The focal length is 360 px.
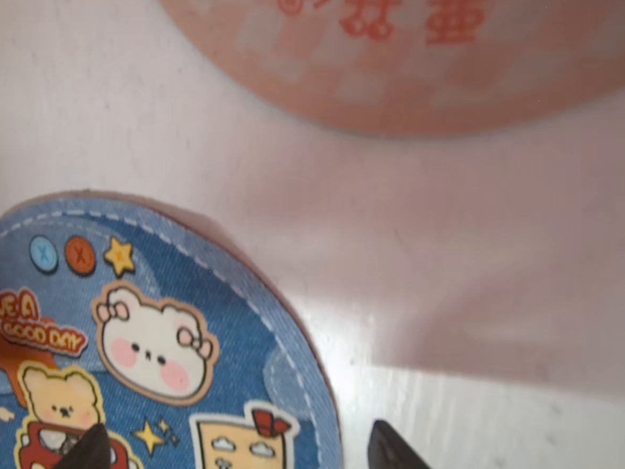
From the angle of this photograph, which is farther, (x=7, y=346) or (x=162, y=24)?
(x=7, y=346)

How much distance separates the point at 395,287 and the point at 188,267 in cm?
6.6

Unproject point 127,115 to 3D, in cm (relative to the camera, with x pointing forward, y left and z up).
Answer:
(10.6, 5.9, 3.6)

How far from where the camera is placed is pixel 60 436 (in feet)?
0.47

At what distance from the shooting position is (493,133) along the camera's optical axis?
9.9 centimetres

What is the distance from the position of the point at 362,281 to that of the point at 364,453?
58 millimetres

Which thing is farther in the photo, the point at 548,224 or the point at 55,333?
the point at 55,333

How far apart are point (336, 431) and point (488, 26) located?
117 millimetres

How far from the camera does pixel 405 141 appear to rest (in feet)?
0.33

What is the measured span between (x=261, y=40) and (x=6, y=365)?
16.9cm

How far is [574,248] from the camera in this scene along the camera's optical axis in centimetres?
10.3

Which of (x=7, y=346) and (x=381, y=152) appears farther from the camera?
(x=7, y=346)

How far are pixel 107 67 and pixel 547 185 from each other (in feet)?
0.42

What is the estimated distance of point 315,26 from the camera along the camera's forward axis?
0.314 feet

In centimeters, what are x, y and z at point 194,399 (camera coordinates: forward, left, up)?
(12.8, 4.5, -5.8)

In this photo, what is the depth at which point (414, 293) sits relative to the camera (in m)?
0.11

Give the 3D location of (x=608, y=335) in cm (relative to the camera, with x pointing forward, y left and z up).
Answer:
(10.7, -7.4, -2.4)

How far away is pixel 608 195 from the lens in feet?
0.33

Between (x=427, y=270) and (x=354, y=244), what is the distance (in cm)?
2.1

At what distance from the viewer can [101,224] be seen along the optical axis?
11.6cm

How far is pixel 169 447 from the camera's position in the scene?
0.448 feet
